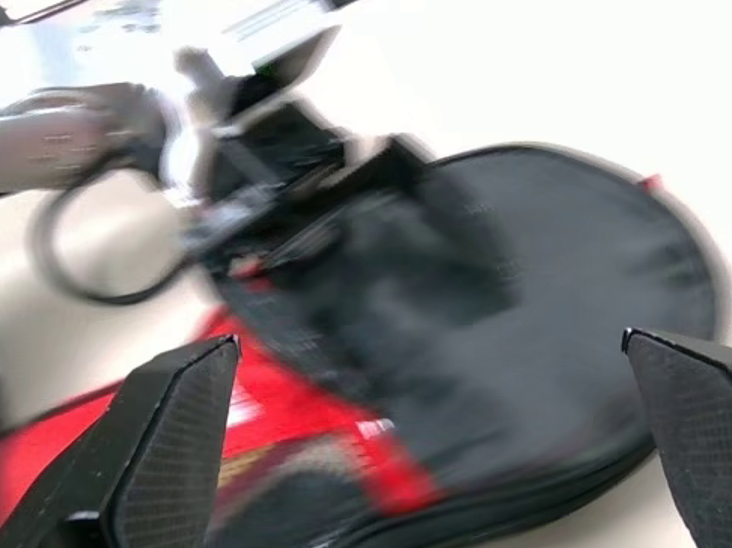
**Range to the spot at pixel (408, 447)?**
Around 189 millimetres

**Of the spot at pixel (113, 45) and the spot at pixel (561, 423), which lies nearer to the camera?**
The spot at pixel (561, 423)

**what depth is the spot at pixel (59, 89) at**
Around 233 millimetres

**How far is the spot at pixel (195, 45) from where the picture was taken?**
Around 216 millimetres

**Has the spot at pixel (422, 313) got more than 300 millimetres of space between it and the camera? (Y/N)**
N

